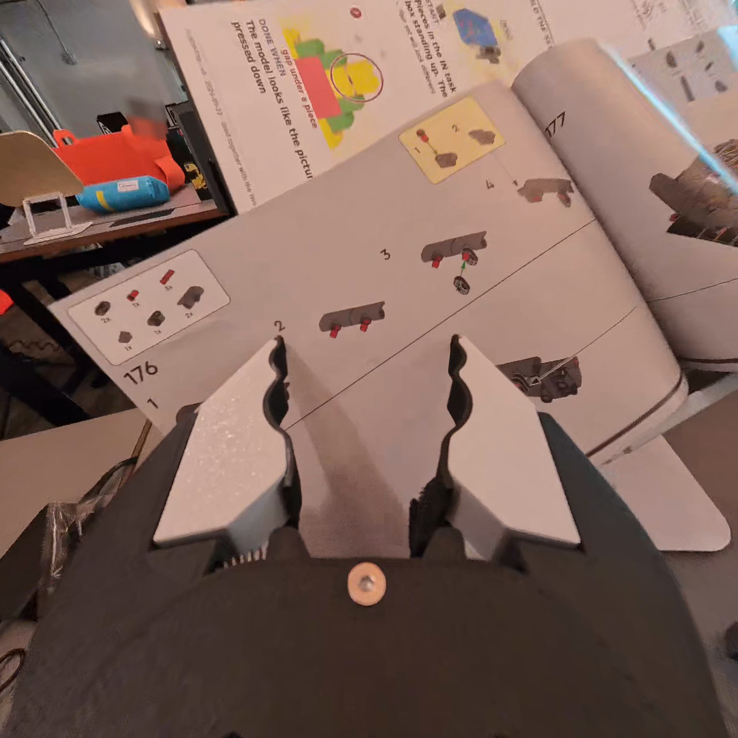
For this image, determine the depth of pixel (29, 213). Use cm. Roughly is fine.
Estimated at 128 centimetres.

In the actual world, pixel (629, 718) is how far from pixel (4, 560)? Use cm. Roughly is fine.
Somewhere around 50 centimetres.

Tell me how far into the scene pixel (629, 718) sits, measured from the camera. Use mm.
37 millimetres, roughly.

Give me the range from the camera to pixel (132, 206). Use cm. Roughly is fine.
It's roughly 144 centimetres from the lens.

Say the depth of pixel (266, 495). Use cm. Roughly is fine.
The camera is 7 centimetres from pixel (266, 495).

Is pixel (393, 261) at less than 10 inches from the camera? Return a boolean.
True

